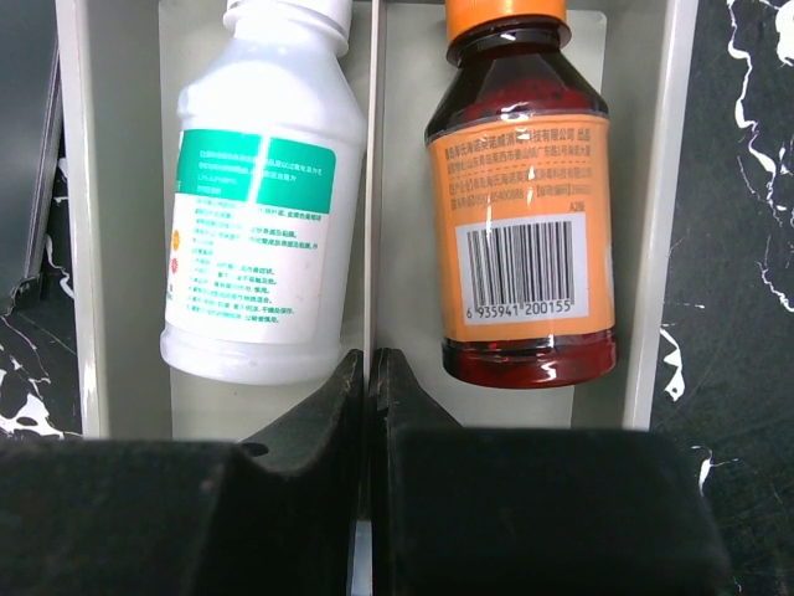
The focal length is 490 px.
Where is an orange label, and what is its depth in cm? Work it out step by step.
Location: (522, 186)
Edge pixels: (518, 122), (533, 338)
Size in the image = √((533 - 518)² + (338 - 122)²) = 217 px
Physical size ≈ 5.9 cm
Distance = focal length × physical size / size in the image = 490 × 5.9 / 217 = 13.3 cm
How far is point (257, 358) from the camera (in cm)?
13.9
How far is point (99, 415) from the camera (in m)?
0.17
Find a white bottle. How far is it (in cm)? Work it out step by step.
Location: (274, 124)
Edge pixels: (176, 183), (356, 196)
Size in the image = √((356 - 176)² + (196 - 183)²) = 180 px
Physical size ≈ 5.2 cm
Distance = focal length × physical size / size in the image = 490 × 5.2 / 180 = 14.2 cm
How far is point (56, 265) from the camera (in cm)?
20.7
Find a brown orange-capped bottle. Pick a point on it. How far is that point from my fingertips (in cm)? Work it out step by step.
Where the fingertips would meet: pixel (371, 357), depth ≈ 14.9 cm
Brown orange-capped bottle: pixel (519, 124), depth ≈ 13.0 cm
Forward = object depth - fingertip depth = 13.0 - 14.9 = -1.9 cm
Right of the fingertips ≈ 4.1 cm
Down from the fingertips ≈ -6.4 cm
Straight-line distance = √(forward² + right² + down²) = √((-1.9)² + 4.1² + (-6.4)²) = 7.8 cm
